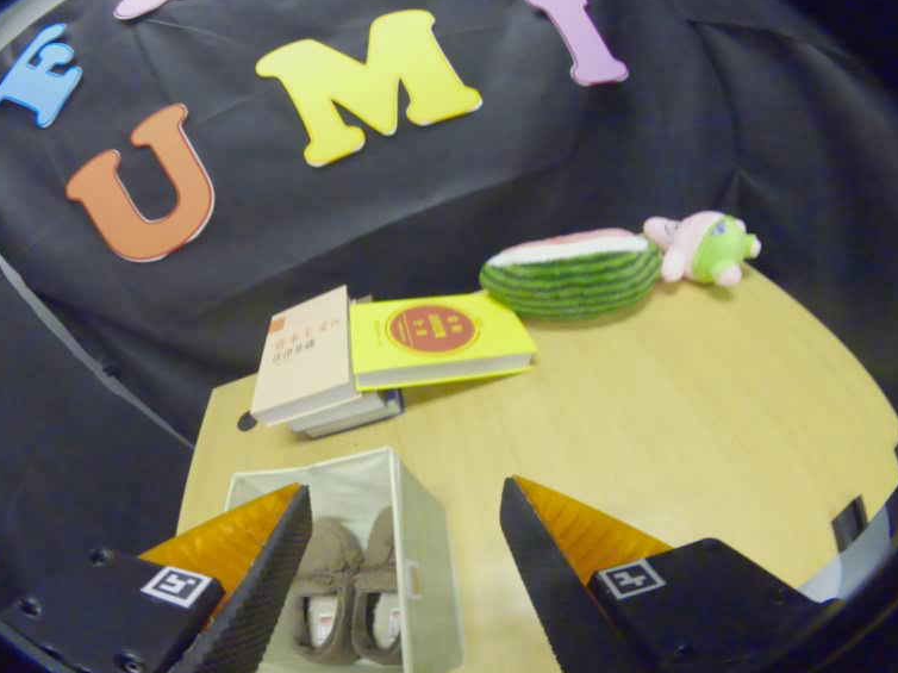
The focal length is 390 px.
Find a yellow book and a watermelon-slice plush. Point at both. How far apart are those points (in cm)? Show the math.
Yellow book: at (443, 341), depth ≈ 56.9 cm
Watermelon-slice plush: at (573, 272), depth ≈ 53.4 cm
Difference in the image plane ≈ 22.8 cm
Depth difference = 56.9 - 53.4 = 3.5 cm
Straight-line distance = √(difference in the image plane² + depth difference²) = √(22.8² + 3.5²) = 23.1 cm
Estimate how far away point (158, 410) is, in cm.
98.8
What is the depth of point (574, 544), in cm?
9.3
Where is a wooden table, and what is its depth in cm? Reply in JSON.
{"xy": [674, 436], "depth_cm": 37.9}
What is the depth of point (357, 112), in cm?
62.5
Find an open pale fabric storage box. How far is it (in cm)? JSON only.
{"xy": [425, 569], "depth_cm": 28.9}
